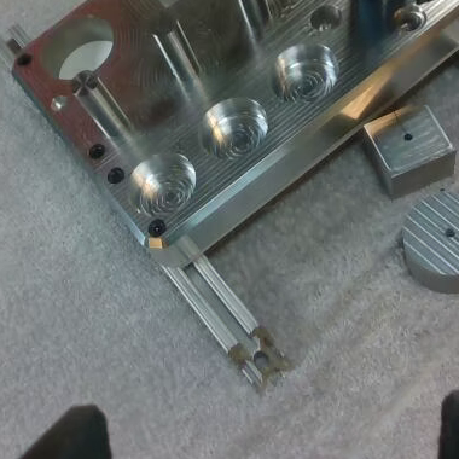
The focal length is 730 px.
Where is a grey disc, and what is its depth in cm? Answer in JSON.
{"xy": [451, 230], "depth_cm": 39.6}
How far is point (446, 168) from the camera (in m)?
0.430
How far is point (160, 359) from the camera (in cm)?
43.3
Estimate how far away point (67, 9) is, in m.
0.569
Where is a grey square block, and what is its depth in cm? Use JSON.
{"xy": [408, 146], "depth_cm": 42.2}
